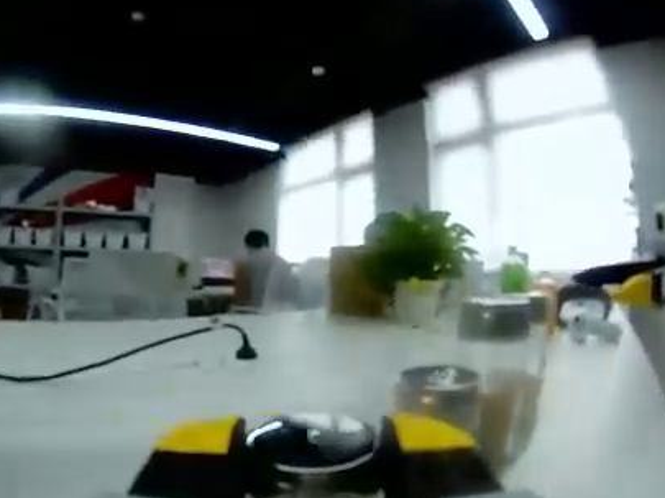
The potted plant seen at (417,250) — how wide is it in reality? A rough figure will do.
306mm
